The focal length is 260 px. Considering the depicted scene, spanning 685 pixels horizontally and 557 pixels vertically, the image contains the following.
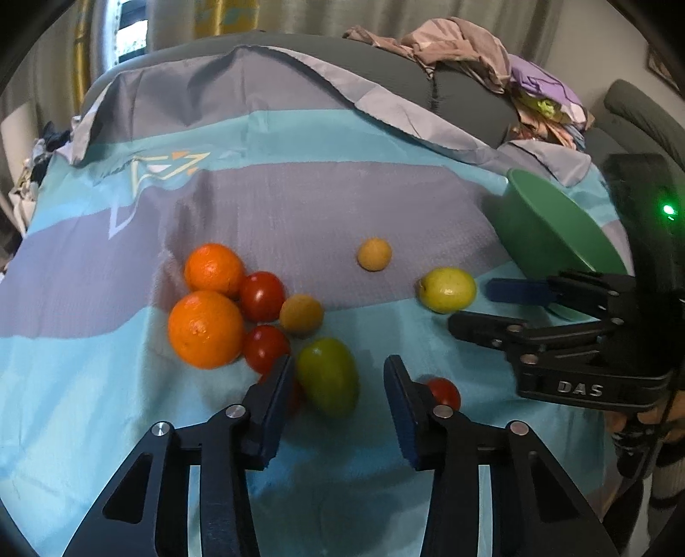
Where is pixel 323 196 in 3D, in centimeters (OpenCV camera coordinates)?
(-1.7, -9.4, 24.2)

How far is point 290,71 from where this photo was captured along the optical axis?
1.091 feet

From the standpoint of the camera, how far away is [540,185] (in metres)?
0.263

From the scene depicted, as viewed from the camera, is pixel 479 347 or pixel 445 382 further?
pixel 479 347

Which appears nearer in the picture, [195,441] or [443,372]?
[195,441]

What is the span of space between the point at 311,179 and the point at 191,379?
0.208 meters

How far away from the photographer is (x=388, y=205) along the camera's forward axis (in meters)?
0.249

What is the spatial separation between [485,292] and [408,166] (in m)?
0.176

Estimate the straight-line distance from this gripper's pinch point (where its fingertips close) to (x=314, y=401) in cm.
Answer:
2.4

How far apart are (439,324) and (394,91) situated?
485mm

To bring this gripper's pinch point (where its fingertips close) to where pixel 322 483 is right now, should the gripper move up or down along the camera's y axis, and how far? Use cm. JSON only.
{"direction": "down", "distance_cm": 5.4}

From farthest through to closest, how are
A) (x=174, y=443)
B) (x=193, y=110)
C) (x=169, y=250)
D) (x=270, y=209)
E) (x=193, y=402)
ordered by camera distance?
(x=193, y=110)
(x=270, y=209)
(x=169, y=250)
(x=193, y=402)
(x=174, y=443)

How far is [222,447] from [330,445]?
3.05 inches

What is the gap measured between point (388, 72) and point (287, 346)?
1.793 ft

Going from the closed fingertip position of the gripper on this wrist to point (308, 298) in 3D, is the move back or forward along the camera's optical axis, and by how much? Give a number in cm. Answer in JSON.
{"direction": "forward", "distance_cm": 3.1}

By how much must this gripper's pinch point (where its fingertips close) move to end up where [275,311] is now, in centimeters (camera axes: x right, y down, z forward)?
(-4.0, -2.4, 2.7)

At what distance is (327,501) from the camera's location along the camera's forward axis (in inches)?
3.70

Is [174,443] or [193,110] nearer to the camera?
[174,443]

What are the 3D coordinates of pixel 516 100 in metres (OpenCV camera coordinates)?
(0.477, -0.529, 0.454)

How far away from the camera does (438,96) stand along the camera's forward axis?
0.432 metres

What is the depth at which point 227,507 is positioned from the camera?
40mm

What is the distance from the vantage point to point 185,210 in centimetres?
18.2

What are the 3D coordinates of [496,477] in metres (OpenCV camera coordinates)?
(0.048, 0.056, 0.056)

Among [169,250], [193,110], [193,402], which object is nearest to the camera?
[193,402]

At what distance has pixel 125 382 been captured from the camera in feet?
0.340

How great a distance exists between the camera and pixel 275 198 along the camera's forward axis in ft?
0.755

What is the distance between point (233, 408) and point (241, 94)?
19.28 inches
